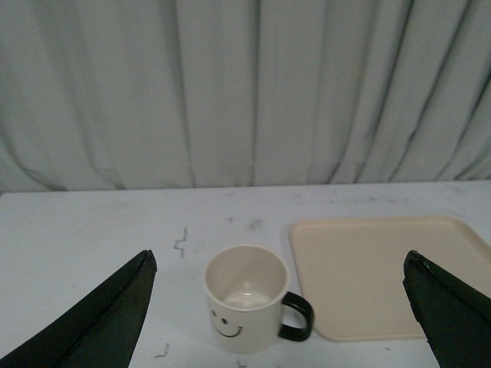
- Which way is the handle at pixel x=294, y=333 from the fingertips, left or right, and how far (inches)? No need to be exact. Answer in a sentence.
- The sideways correction needed to align the end effector with the handle at pixel x=294, y=333 is 2in right.
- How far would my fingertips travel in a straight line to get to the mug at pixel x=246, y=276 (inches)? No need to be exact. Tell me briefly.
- The mug at pixel x=246, y=276 lies roughly 12in from the fingertips.
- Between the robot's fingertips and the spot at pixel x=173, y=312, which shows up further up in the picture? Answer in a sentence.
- The robot's fingertips are further up in the picture.
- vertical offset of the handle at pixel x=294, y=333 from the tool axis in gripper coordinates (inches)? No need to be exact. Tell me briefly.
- Move the gripper 9in down.
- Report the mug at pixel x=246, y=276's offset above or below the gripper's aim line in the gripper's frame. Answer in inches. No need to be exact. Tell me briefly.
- Move 9in down.
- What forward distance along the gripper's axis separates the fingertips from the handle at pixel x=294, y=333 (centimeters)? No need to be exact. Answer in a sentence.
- For the fingertips to be even with the handle at pixel x=294, y=333, the arm must advance 13cm.
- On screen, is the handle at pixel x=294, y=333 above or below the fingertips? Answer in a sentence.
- The handle at pixel x=294, y=333 appears below the fingertips in the picture.
